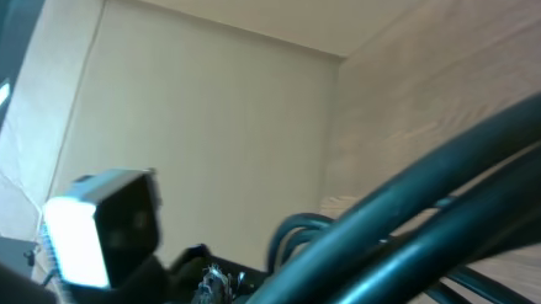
Query: How far from pixel (346, 165) is pixel (6, 36)?
(A) 295 cm
(B) 879 cm
(C) 509 cm
Result: (A) 295 cm
Query: How far does pixel (6, 36) lie from the point of view of this shot?
(A) 89 cm
(B) 131 cm
(C) 192 cm
(D) 283 cm
Result: (D) 283 cm
Query: distance camera pixel (147, 191)
(A) 19 cm
(B) 32 cm
(C) 11 cm
(D) 6 cm
Result: (A) 19 cm
Query: Where along the depth axis is pixel (48, 126), counting from the camera?
(A) 151 cm
(B) 33 cm
(C) 55 cm
(D) 91 cm
Result: (D) 91 cm
Query: What depth does the camera see pixel (190, 179) at?
(A) 100 cm
(B) 156 cm
Result: (A) 100 cm
Query: Compute the depth of pixel (346, 165) in camera coordinates.
(A) 96 cm
(B) 161 cm
Result: (A) 96 cm
Query: Could you figure out which of pixel (218, 168) and pixel (393, 25) is farther away?
(A) pixel (218, 168)
(B) pixel (393, 25)
Result: (A) pixel (218, 168)
